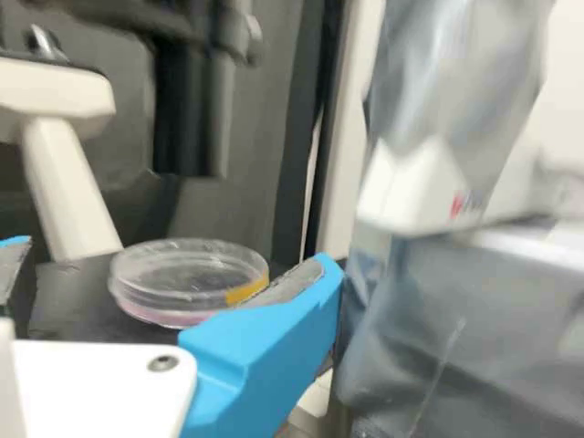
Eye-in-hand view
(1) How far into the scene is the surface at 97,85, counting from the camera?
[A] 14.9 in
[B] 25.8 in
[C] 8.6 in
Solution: [A]
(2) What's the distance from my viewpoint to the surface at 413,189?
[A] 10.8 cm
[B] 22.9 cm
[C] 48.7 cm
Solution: [A]
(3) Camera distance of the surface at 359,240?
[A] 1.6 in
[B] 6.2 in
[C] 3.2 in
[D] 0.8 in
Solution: [B]
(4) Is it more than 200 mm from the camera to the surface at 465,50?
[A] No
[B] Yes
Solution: [A]
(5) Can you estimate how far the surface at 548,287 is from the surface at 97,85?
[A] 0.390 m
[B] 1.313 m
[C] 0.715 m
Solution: [A]
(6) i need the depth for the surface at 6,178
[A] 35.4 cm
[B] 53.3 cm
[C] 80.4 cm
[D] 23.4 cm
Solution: [B]
